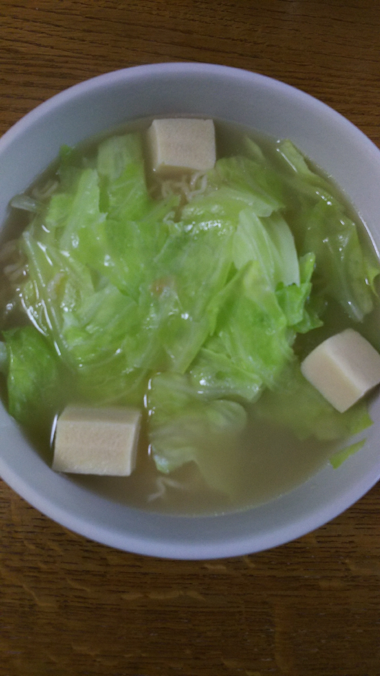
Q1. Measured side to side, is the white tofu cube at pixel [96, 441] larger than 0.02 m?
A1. yes

